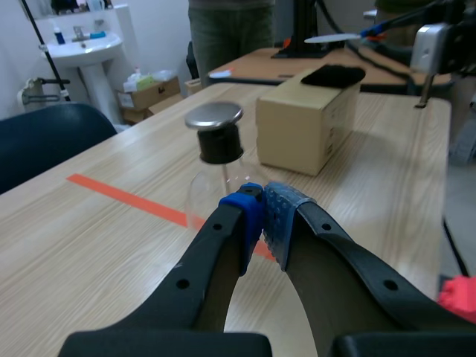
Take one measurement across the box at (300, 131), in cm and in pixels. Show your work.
Physical span ≈ 12.4 cm
Edge pixels: (292, 169), (311, 85)
Span in the image = √((311 - 292)² + (169 - 85)²) = 86 px
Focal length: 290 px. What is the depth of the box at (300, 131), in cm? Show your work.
Distance = focal length × physical span / span in the image = 290 × 12.4 / 86 = 41.8 cm
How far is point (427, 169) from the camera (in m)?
0.410
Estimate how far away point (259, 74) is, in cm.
88.2
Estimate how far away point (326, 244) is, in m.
0.073
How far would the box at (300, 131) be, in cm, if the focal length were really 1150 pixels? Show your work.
Distance = focal length × physical span / span in the image = 1150 × 12.4 / 86 = 165.8 cm
